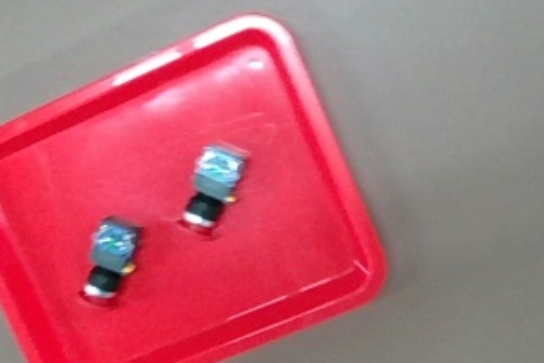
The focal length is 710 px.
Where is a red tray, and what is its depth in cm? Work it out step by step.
Location: (294, 258)
Edge pixels: (103, 79), (222, 357)
Size in the image = sqrt((222 - 103)**2 + (357 - 79)**2) = 302 px
Real size ~ 26.3 cm
Depth = focal length * real size / size in the image = 710 * 26.3 / 302 = 61.8 cm
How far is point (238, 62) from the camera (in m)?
0.601
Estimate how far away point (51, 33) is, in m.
0.625
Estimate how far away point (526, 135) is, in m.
0.605
